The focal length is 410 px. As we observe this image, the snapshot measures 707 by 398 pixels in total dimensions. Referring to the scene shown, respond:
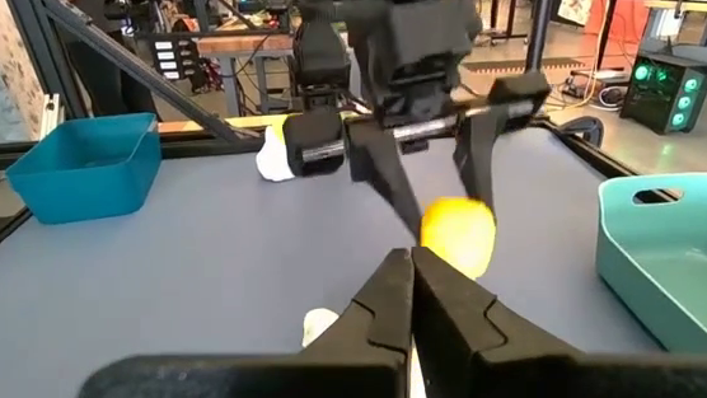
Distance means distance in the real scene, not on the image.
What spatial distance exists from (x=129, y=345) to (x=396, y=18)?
0.299 metres

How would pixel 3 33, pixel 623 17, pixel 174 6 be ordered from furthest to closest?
pixel 623 17 → pixel 3 33 → pixel 174 6

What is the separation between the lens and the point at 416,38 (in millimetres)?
233

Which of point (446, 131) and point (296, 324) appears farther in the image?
point (296, 324)

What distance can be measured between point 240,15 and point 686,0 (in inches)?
129.85

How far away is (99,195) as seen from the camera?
460 mm

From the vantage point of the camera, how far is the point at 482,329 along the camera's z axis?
0.207 ft

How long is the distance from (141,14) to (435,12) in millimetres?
2113

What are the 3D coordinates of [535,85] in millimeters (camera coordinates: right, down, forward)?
(123, -76, 273)

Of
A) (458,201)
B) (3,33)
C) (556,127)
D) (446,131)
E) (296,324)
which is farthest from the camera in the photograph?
(3,33)

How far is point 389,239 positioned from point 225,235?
0.172m

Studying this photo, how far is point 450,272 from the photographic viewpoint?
86 millimetres

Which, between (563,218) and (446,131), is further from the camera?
(563,218)

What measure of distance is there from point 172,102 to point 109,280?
31.9 cm

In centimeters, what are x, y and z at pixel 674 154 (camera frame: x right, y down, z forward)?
(219.2, -30.4, 272.4)

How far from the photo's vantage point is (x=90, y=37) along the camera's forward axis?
560 millimetres

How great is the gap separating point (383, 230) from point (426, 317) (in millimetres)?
352

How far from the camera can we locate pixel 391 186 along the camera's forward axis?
0.867 ft

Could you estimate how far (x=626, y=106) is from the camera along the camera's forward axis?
3.375 meters

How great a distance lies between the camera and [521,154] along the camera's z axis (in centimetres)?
58.5

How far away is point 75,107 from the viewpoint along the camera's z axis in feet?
1.971

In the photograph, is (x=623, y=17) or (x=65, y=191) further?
(x=623, y=17)

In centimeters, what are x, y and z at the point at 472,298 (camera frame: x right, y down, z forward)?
(2.2, 1.8, 7.4)
